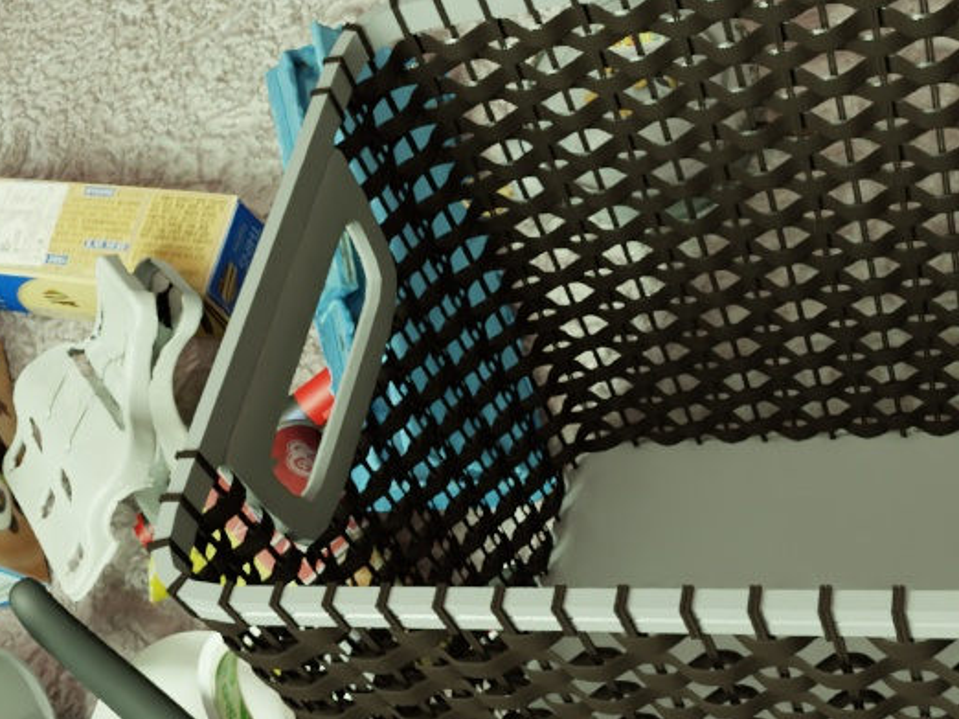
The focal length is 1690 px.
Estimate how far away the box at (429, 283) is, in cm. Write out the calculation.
Edges: (320, 25), (448, 510)
Actual size ≈ 22.3 cm
Apparent size = √((448 − 320)² + (510 − 25)²) = 502 px
Distance = focal length × actual size ÷ apparent size = 1690 × 22.3 ÷ 502 = 75.1 cm
